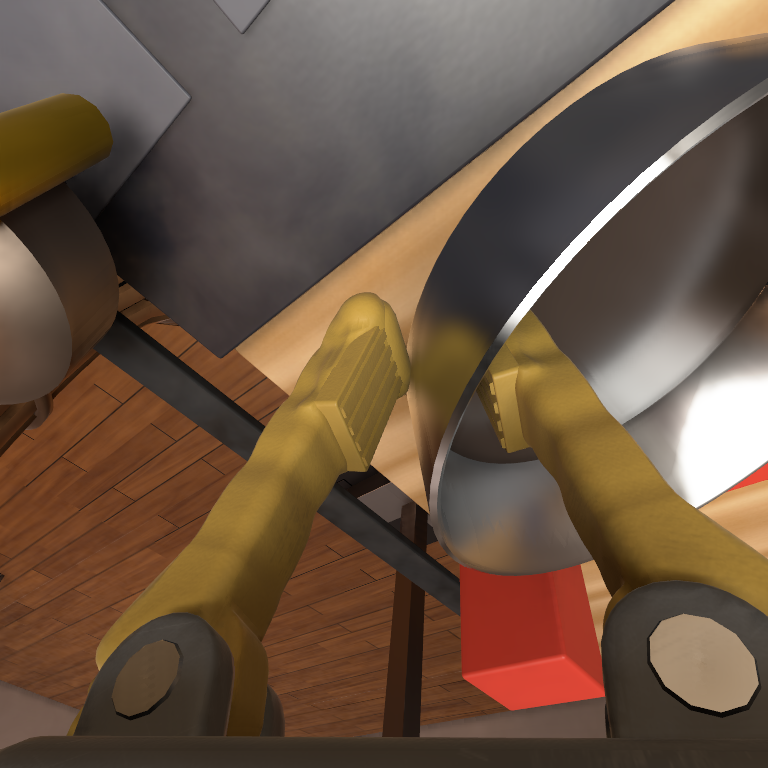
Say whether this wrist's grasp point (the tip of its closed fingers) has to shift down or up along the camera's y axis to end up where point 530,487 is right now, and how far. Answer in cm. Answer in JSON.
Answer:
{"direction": "down", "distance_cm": 5.6}

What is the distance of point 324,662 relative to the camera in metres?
2.39

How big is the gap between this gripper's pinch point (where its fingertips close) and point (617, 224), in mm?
61

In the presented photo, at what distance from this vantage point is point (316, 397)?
0.10 m

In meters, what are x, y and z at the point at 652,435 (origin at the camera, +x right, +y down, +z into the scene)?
(0.114, 0.022, 0.212)

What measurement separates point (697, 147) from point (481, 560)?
13.1cm

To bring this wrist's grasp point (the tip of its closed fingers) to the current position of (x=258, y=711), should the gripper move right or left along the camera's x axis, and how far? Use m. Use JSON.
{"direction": "left", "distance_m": 0.030}

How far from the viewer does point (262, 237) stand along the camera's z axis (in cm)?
22.3

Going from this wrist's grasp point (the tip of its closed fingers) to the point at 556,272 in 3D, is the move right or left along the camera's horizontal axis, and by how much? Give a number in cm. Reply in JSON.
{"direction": "right", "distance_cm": 1.7}

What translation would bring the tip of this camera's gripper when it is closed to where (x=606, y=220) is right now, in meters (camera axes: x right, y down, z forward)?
(0.024, -0.011, -0.054)

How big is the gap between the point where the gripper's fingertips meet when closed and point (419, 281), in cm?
11.6

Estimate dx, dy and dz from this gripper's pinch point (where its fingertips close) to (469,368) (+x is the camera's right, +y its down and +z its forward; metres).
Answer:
(0.005, 0.012, -0.038)

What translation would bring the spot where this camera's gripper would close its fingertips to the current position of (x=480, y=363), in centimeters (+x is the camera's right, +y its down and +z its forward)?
(0.6, 1.1, -4.2)

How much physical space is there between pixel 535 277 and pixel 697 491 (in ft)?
0.54

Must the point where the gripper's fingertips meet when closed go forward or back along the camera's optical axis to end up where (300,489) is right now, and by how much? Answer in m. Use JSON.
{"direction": "back", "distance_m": 0.036}

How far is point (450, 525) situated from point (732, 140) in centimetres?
13.0

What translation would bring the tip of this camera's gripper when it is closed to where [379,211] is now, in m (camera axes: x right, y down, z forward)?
(-0.014, -0.058, 0.076)

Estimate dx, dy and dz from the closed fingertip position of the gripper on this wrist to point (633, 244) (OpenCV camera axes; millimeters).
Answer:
(61, -26, 12)

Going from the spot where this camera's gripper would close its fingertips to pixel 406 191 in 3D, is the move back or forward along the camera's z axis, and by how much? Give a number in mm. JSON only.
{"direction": "forward", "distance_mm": 70}

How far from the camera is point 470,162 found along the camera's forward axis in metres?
0.21
